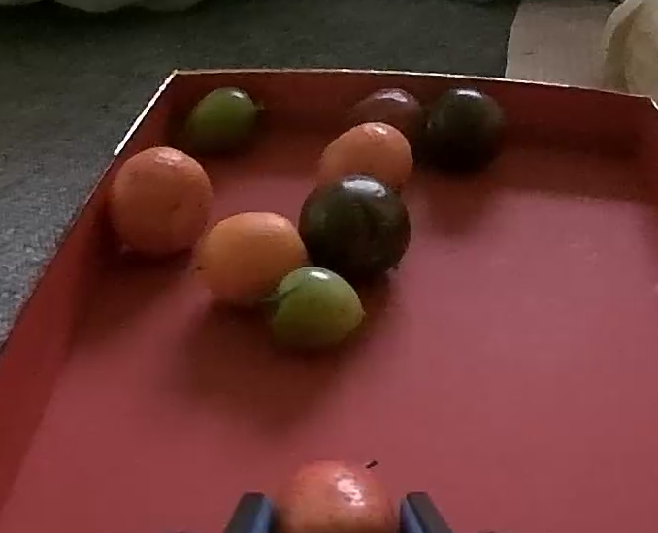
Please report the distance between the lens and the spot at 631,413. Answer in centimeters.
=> 21.8 centimeters
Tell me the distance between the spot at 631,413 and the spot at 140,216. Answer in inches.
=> 7.3 inches
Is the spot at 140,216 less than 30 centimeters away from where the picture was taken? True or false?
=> true
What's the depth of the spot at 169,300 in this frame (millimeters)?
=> 257 millimeters
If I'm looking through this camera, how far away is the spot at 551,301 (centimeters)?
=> 25.9 centimeters
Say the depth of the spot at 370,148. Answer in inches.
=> 11.0 inches
